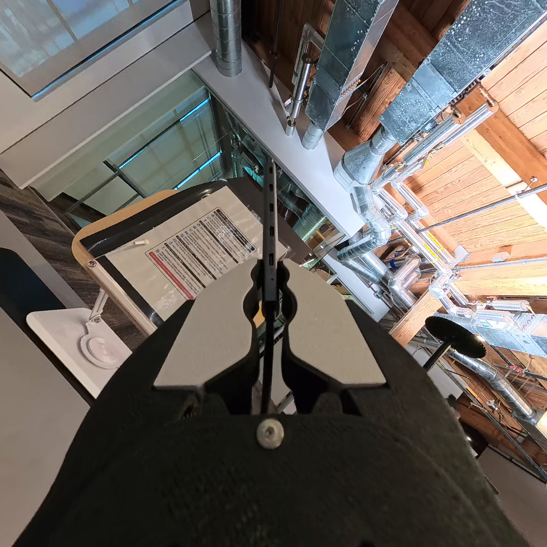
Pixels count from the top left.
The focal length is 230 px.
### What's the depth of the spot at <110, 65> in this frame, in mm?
2525

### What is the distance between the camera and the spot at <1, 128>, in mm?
2279

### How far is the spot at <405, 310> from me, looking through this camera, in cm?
330.6

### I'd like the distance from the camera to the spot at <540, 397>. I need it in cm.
370.4

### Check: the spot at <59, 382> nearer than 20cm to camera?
no

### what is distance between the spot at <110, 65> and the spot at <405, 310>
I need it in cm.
471.1

